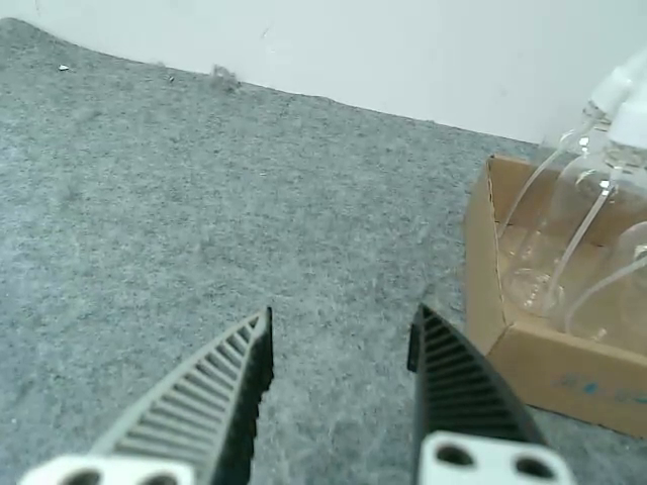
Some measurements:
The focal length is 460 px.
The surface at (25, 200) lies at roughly 295 mm from the camera.
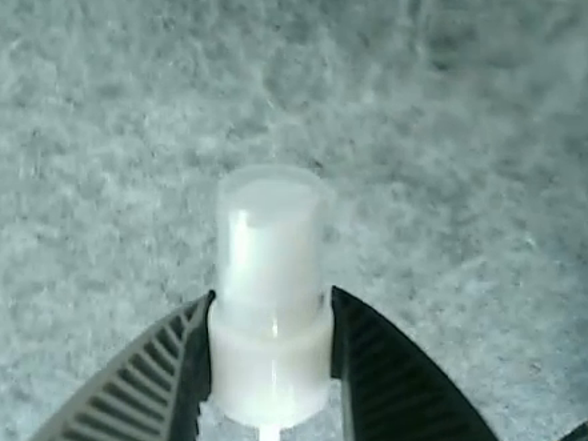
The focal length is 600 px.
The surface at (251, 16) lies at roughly 162 mm from the camera.
